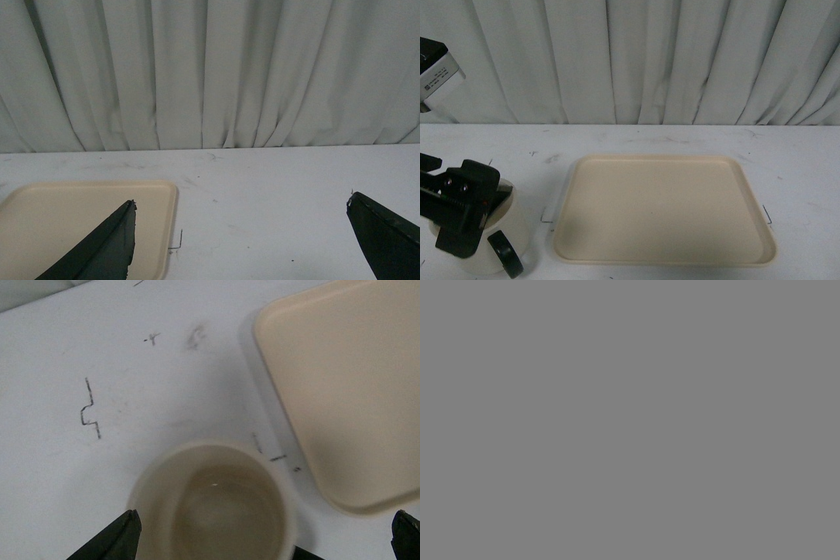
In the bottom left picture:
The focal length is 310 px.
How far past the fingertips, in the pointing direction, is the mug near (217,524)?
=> It's 107 mm.
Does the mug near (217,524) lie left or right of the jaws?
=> Looks like left.
